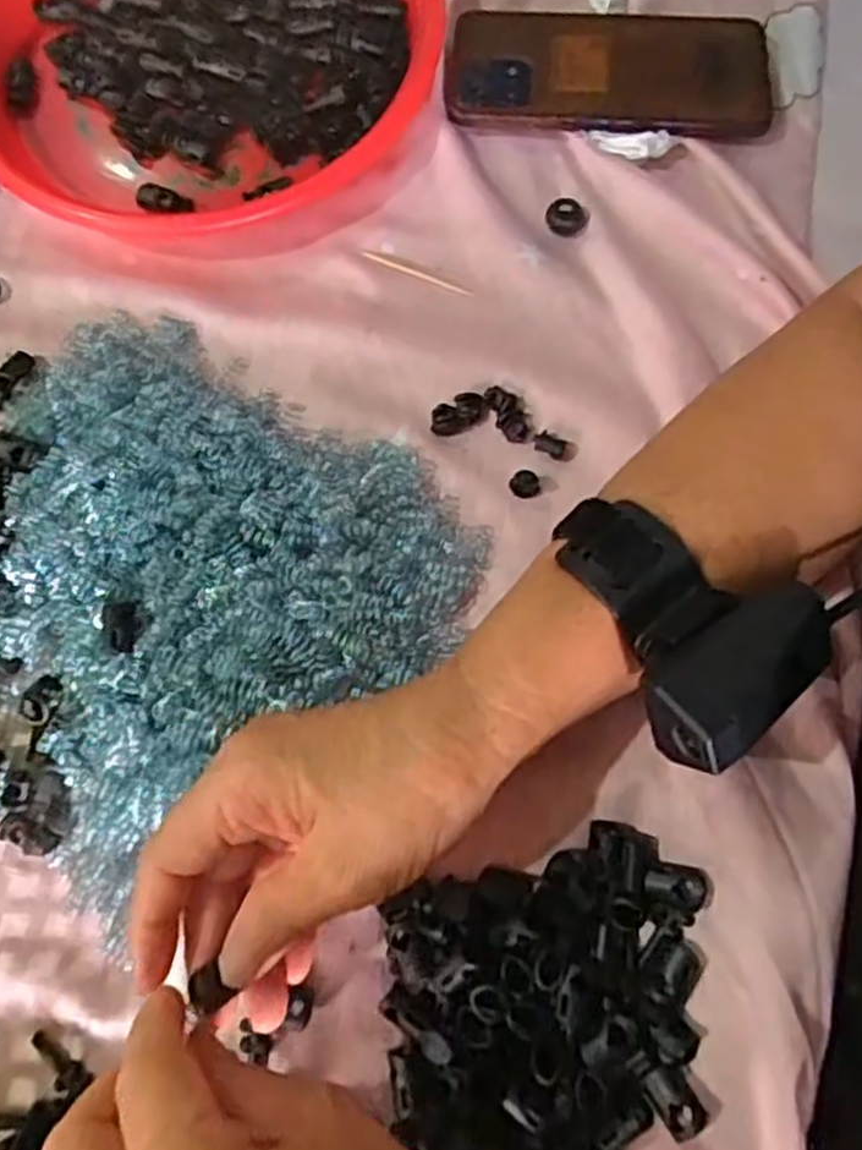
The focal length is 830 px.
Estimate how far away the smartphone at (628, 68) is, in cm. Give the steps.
Edges: (444, 68), (773, 82)
True size across the view ~ 17.5 cm
Size in the image = sqrt((773 - 444)**2 + (82 - 68)**2) = 329 px
Depth = focal length * true size / size in the image = 830 * 17.5 / 329 = 44.1 cm
